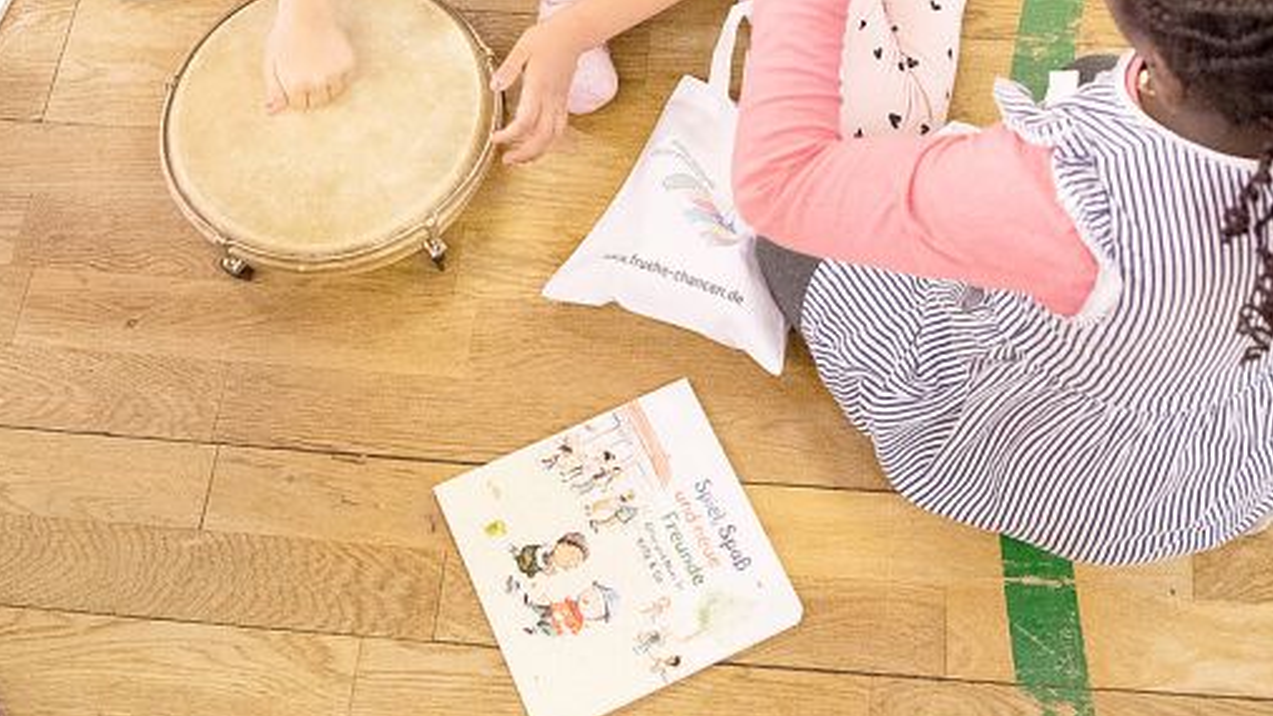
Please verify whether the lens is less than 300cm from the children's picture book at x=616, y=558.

Yep.

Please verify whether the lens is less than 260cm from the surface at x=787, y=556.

Yep.

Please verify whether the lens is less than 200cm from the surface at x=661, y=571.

Yep.

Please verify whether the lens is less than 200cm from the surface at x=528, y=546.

Yep.

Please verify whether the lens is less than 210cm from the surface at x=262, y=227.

Yep.

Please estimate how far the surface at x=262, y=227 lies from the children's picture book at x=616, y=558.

About 0.344m.

